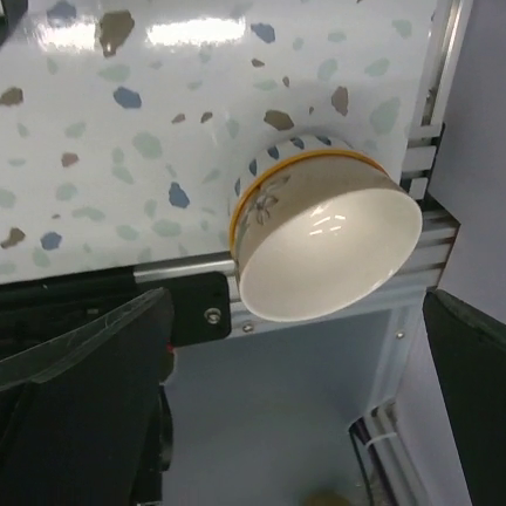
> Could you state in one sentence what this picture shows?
The picture shows a decorated bowl at the edge of a speckled white tabletop, viewed between the dark fingers of a gripper.
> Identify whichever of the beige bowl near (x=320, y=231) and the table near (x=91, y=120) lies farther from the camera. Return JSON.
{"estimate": "beige bowl"}
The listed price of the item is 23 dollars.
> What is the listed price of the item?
23 dollars
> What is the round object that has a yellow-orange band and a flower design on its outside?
It is a bowl.
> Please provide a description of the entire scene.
A beige and white bowl with a yellow-orange band and a floral motif is at the edge of a glossy white surface speckled with green, brown and blue patches. Dark gripper fingers extend into the view from the lower left and the right. Metal framing runs along the edge of the surface, with a grey area visible below.
